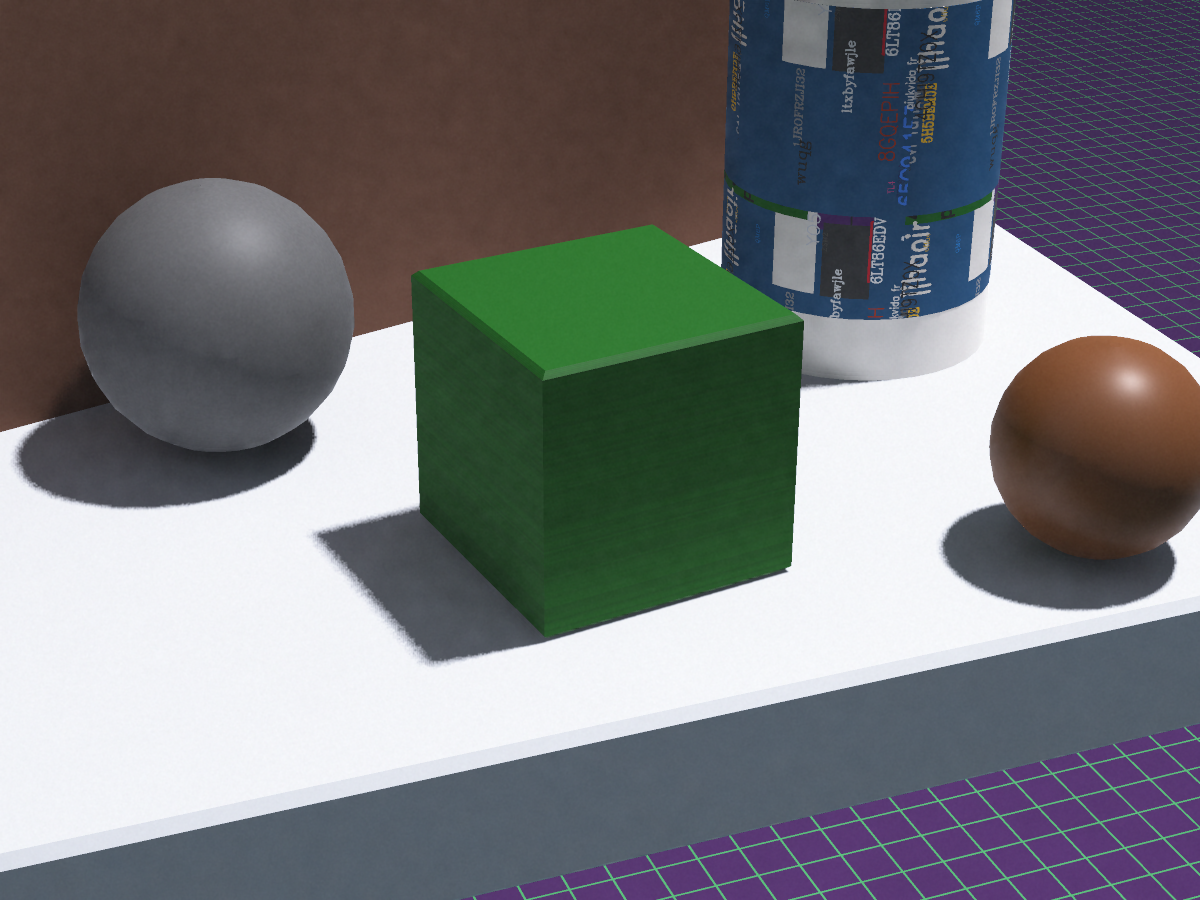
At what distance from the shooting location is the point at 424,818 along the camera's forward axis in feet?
1.175

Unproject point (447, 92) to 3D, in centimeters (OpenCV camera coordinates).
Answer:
(-3.5, -8.3, 49.9)

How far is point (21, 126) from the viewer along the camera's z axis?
440 mm

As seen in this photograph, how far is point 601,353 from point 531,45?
158 millimetres

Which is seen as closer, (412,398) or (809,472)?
(809,472)

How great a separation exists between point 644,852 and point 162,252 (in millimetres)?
151

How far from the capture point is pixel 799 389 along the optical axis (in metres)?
0.394

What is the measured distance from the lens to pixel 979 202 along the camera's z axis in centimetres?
48.1

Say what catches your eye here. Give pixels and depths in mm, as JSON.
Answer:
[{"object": "cube", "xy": [606, 424], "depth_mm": 376}]

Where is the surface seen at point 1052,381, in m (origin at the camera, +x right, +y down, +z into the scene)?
(0.084, -0.013, 0.399)

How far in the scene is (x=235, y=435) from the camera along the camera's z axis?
43.7cm

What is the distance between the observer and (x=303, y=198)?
1.596 feet

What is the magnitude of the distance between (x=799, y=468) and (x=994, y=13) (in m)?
0.107

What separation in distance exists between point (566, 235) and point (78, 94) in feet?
0.447

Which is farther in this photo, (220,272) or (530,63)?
(530,63)

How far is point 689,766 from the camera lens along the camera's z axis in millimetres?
374

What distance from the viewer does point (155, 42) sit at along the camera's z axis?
1.479ft

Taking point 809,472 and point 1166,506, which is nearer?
point 1166,506
